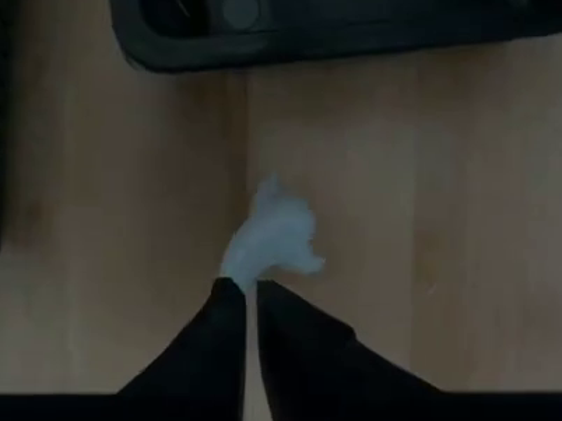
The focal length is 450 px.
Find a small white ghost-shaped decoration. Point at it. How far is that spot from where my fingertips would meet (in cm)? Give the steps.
Where the fingertips would meet: pixel (257, 304), depth ≈ 11.0 cm
Small white ghost-shaped decoration: pixel (270, 244), depth ≈ 11.9 cm
Forward = object depth − fingertip depth = 11.9 − 11.0 = 0.9 cm
Right of the fingertips ≈ 0.4 cm
Down from the fingertips ≈ -1.4 cm
Distance = √(forward² + right² + down²) = √(0.9² + 0.4² + (-1.4)²) = 1.7 cm
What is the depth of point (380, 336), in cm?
12.6
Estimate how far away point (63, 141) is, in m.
0.119
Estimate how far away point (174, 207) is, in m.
0.122
